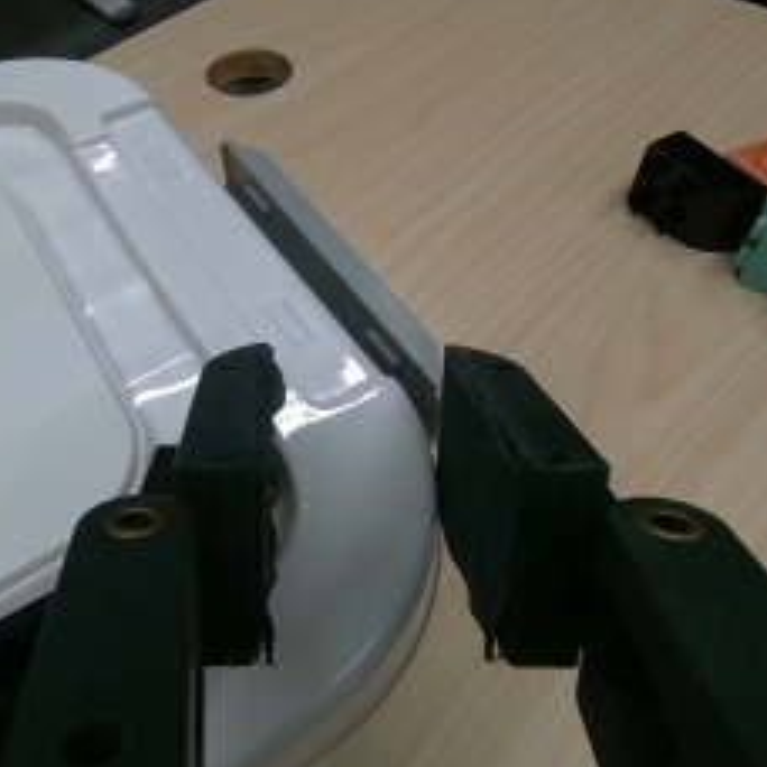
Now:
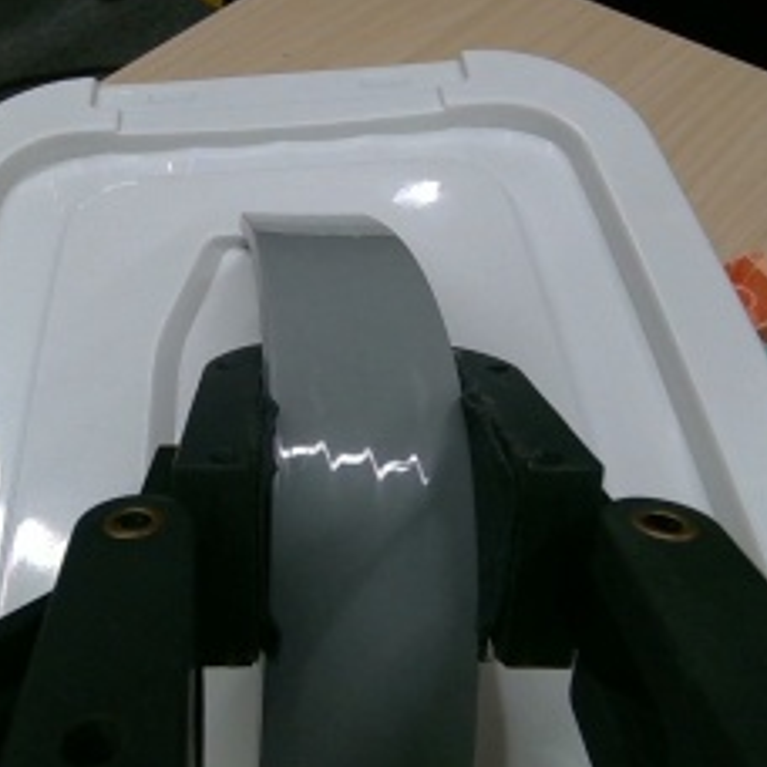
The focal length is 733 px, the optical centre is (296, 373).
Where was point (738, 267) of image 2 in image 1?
out of view
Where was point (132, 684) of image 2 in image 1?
on the gripper
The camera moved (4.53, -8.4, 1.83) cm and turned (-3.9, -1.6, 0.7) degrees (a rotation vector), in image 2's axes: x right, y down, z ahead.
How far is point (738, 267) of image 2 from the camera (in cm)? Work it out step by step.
Match in image 1: out of view, so can't triangulate
Depth ≈ 28.9 cm
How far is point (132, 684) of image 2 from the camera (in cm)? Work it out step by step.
Match in image 1: it moves with the camera, so can't triangulate
Depth ≈ 5.2 cm
